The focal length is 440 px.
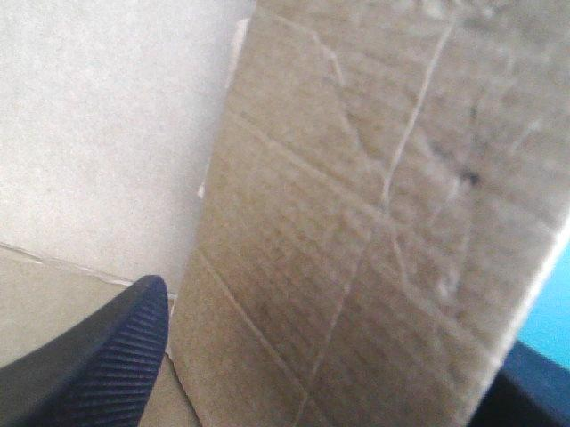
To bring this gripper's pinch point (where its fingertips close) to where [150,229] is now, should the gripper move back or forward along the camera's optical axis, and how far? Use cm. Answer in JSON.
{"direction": "forward", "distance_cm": 6.1}

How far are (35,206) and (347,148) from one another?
0.147 meters

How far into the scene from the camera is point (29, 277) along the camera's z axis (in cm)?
18.0

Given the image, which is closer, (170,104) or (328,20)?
(328,20)

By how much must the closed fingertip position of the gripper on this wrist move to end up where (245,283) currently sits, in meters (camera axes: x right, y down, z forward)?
(-0.012, -0.007, 0.001)

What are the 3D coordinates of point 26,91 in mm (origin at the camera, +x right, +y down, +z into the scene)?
(-99, -39, 171)

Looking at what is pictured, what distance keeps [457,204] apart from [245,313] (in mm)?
70

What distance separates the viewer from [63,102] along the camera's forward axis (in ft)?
0.561

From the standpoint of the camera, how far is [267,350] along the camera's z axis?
0.373 ft

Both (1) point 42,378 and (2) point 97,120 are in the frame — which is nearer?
(1) point 42,378

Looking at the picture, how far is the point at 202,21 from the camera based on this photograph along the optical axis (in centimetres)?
16.0

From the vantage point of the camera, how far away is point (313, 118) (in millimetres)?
104

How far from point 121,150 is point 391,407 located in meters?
0.137

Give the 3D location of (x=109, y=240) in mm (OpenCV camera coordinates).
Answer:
(-73, 20, 186)

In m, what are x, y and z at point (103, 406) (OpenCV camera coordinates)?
(-0.034, 0.040, 0.084)

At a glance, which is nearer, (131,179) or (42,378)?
(42,378)

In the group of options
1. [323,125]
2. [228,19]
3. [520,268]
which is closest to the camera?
[520,268]

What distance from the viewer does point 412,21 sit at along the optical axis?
0.083 m

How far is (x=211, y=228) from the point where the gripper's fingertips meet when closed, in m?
0.038

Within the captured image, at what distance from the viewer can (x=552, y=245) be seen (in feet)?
0.205

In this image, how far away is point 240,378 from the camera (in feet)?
0.402

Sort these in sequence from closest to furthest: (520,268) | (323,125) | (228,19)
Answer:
(520,268) < (323,125) < (228,19)

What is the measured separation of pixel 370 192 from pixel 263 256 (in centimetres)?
4.0

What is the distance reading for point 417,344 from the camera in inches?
3.13

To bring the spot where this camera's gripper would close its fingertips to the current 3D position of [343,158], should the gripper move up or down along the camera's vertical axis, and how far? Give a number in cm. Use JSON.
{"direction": "up", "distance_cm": 4.0}

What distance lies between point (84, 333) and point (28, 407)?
0.026 meters

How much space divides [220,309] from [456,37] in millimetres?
98
